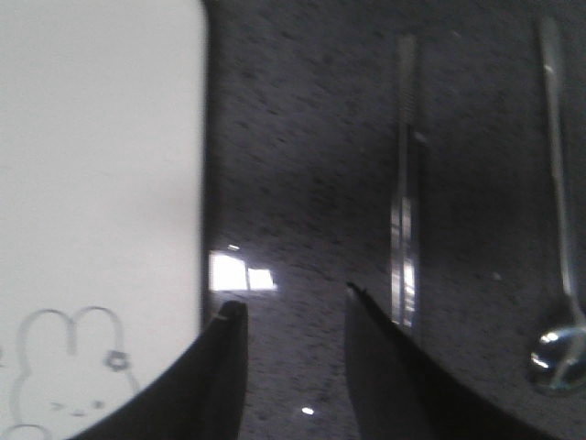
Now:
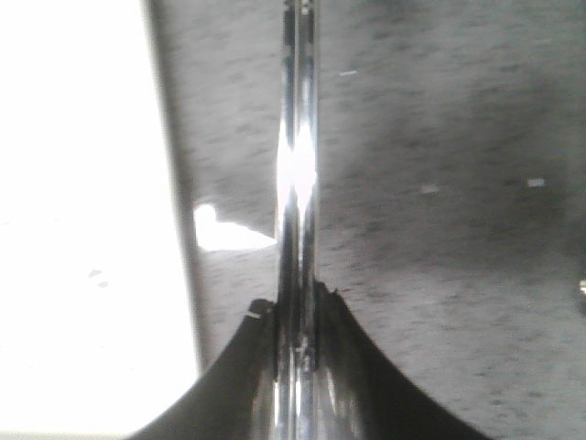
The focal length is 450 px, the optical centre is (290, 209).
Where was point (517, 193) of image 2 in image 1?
[483, 287]
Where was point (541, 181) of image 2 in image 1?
[501, 278]
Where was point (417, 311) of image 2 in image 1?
hidden
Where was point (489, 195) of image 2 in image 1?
[461, 288]
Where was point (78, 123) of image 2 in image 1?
[120, 226]
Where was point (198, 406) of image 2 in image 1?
on the gripper
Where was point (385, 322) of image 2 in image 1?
hidden
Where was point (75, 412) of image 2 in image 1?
out of view
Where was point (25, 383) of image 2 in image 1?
out of view
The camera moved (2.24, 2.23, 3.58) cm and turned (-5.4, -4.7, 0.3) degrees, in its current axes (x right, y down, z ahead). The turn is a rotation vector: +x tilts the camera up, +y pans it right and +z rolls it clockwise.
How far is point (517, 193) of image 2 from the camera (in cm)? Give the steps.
Same point in image 1: (483, 287)
Lens distortion: small
Corrected for the turn = (483, 287) rotated by (5.4, 4.7, -0.3) degrees = (526, 245)
Shift in y = 245 - 193 = 52 px
Pixels from centre = 245 - 209 = 36 px
Depth = (focal length · move down - pixels from centre · move ahead) / shift = (450 · 2.23 - 36 · 3.58) / 52 = (1003.5 - 128.88) / 52 = 874.62 / 52 = 16.8 cm
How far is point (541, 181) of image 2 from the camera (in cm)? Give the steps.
Same point in image 1: (501, 278)
Lens distortion: small
Corrected for the turn = (501, 278) rotated by (5.4, 4.7, -0.3) degrees = (546, 236)
Shift in y = 236 - 181 = 55 px
Pixels from centre = 236 - 209 = 27 px
Depth = (focal length · move down - pixels from centre · move ahead) / shift = (450 · 2.23 - 27 · 3.58) / 55 = (1003.5 - 96.66) / 55 = 906.84 / 55 = 16.5 cm
